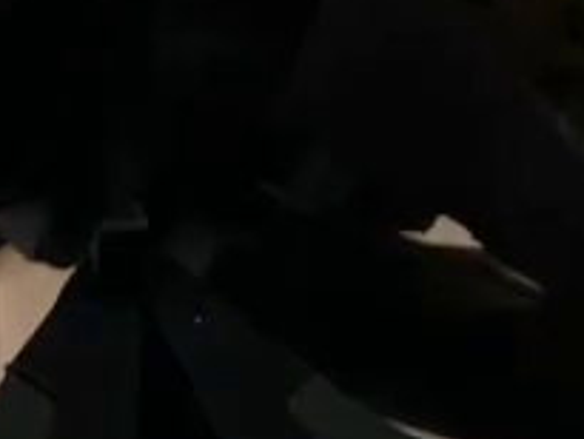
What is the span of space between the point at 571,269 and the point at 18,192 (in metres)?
0.066

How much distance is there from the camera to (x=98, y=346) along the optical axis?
3.12 inches

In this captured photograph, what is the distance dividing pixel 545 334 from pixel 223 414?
47 millimetres

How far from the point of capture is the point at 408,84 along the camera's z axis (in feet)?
0.354

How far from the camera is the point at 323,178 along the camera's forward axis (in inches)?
4.54

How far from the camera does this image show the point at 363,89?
10.9cm

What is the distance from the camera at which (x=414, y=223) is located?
4.59 inches

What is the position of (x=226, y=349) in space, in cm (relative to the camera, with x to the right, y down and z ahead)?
(-0.6, 1.1, 8.2)

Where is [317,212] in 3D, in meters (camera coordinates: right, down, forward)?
(0.003, -0.001, 0.118)

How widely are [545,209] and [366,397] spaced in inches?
1.26

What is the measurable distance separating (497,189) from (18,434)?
0.063m

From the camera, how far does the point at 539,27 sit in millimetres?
116

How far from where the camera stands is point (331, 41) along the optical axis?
0.359ft

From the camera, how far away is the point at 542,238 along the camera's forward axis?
0.349 ft

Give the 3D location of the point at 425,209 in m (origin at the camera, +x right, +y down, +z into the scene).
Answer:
(0.014, -0.001, 0.113)

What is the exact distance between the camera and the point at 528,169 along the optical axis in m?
0.106
